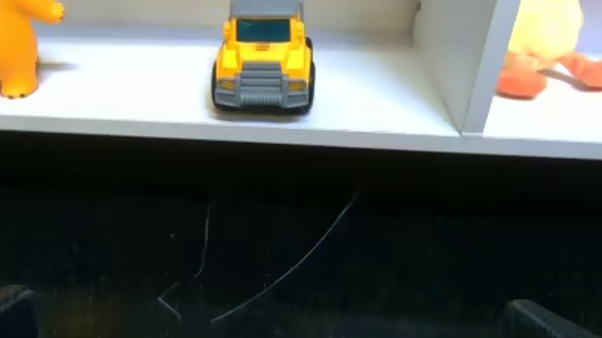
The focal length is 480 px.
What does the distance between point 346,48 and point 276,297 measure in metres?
0.223

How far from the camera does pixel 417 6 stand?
1.406 ft

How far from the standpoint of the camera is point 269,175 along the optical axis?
41.1 cm

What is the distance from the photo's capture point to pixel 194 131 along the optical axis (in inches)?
11.75

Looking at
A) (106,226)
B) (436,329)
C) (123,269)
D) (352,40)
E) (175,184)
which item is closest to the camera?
(436,329)

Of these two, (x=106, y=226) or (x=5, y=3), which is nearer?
(x=5, y=3)

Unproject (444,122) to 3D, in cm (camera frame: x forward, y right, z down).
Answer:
(30.9, 8.7, -2.9)

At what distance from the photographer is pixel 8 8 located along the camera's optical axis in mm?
296

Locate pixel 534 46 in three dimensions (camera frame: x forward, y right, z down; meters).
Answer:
(0.346, 0.156, -0.083)

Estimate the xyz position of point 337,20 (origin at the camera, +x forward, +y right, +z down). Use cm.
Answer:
(44.8, 3.2, -13.6)

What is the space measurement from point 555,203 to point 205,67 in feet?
0.958

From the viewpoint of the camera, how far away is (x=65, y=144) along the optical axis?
437mm

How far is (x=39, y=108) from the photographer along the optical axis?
302mm

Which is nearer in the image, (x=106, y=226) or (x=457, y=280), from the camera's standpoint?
(x=457, y=280)

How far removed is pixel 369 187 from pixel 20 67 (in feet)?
0.917

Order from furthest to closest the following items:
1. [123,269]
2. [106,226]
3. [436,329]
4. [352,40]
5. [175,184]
[352,40]
[175,184]
[106,226]
[123,269]
[436,329]

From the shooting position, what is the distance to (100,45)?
1.339ft

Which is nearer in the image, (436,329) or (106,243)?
(436,329)

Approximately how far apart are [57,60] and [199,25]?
0.453 feet

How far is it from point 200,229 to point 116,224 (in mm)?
64

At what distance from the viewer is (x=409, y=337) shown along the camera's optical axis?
0.280 m

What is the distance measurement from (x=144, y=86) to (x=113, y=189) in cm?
9.7

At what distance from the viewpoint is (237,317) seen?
0.281 m
